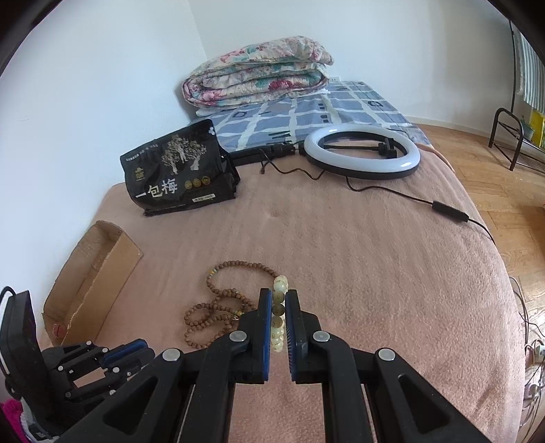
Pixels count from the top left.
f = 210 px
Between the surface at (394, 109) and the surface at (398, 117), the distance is 11 cm.
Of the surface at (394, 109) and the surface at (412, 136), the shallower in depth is the surface at (412, 136).
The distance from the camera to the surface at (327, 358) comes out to 6 cm.
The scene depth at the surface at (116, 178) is 62 cm.
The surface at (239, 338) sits 7 cm from the camera.
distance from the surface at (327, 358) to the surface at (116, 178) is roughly 84 cm
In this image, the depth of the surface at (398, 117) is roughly 59 cm.
